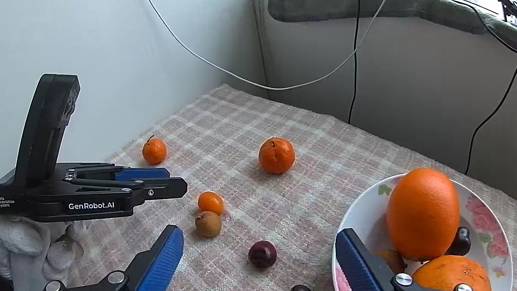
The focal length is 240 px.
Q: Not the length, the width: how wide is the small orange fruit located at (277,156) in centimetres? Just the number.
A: 4.0
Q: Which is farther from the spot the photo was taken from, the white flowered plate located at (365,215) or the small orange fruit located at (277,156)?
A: small orange fruit
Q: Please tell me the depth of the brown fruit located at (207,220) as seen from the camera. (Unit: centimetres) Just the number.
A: 21.7
